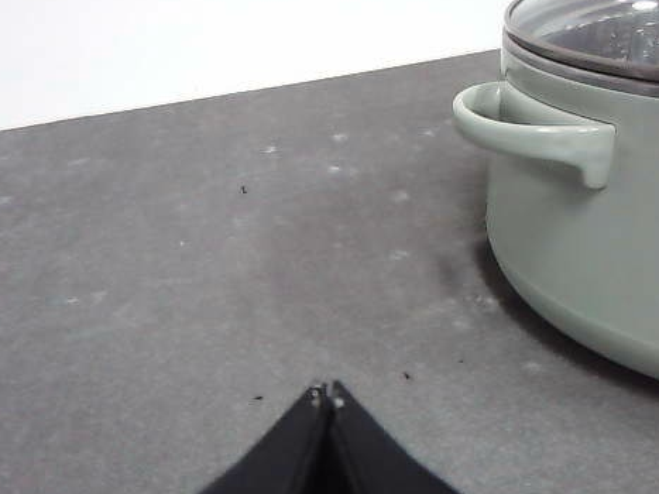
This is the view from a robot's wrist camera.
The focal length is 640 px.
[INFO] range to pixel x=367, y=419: 10.8 centimetres
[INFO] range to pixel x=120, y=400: 31.7 centimetres
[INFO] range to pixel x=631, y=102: 22.3 centimetres
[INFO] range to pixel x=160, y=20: 72.8 centimetres
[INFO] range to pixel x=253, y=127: 65.6 centimetres
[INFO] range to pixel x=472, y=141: 25.4 centimetres
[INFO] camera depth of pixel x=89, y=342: 36.4 centimetres
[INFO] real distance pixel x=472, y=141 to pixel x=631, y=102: 5.7 centimetres
